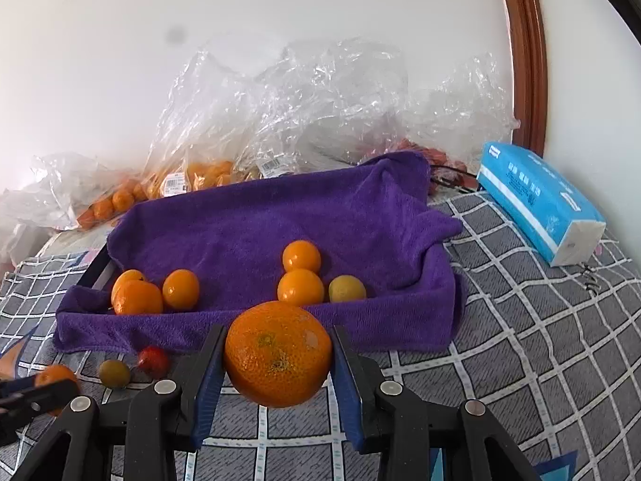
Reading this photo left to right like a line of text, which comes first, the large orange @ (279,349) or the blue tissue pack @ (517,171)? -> The large orange.
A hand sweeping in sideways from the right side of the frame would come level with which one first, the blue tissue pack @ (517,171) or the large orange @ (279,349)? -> The blue tissue pack.
